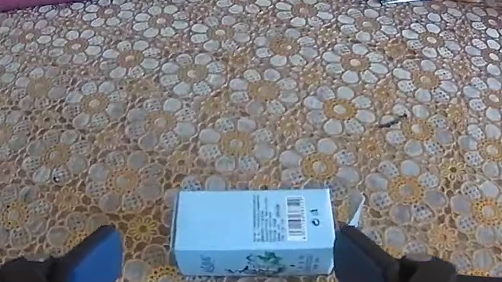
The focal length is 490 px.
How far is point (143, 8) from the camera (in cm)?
37.2
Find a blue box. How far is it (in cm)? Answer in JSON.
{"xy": [254, 231], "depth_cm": 20.2}
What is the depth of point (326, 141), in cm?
27.3
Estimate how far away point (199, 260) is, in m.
0.206
